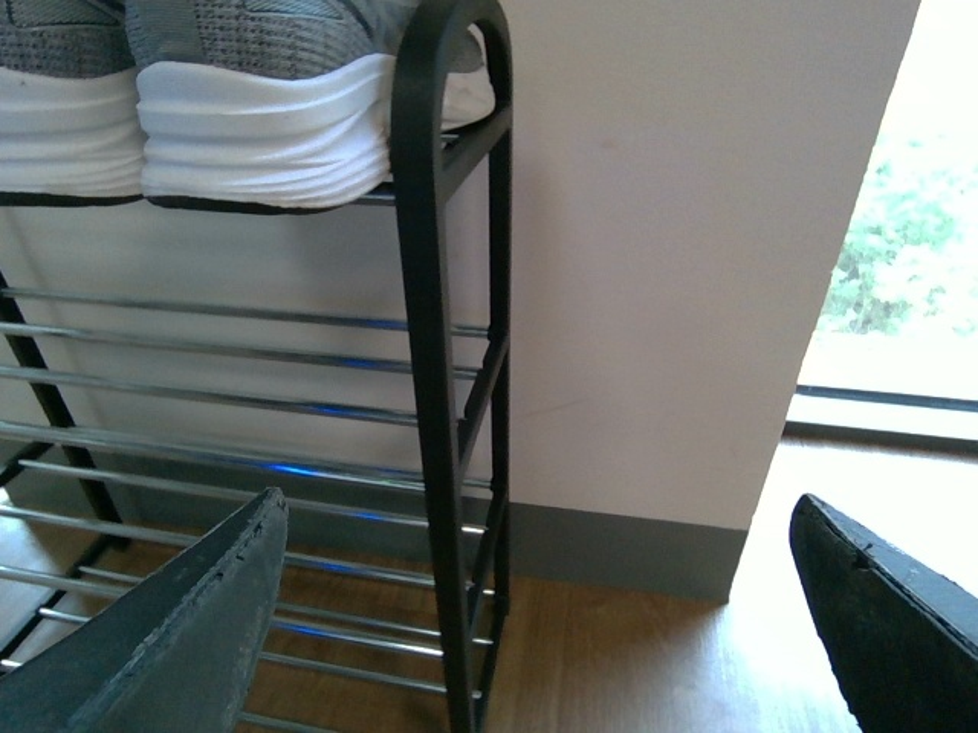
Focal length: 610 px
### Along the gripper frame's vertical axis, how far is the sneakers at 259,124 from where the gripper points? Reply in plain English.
It's 39 mm up.

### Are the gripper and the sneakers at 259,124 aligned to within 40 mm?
no

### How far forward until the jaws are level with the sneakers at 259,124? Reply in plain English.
150 mm in the pointing direction.

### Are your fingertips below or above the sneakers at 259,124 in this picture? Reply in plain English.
The fingertips appear below the sneakers at 259,124 in the picture.

